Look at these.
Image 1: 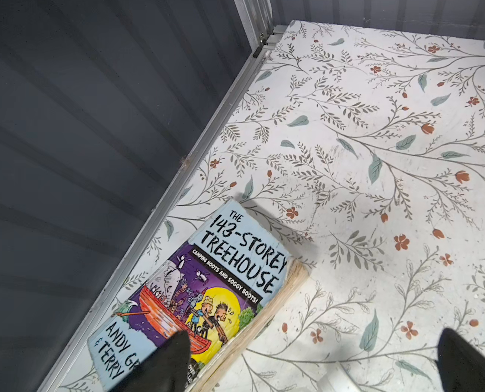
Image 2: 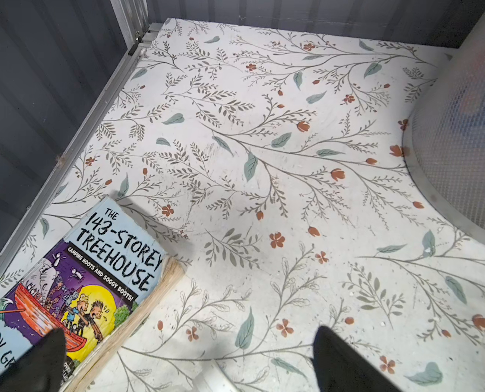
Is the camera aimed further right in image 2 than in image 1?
yes
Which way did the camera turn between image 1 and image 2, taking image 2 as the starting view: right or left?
left
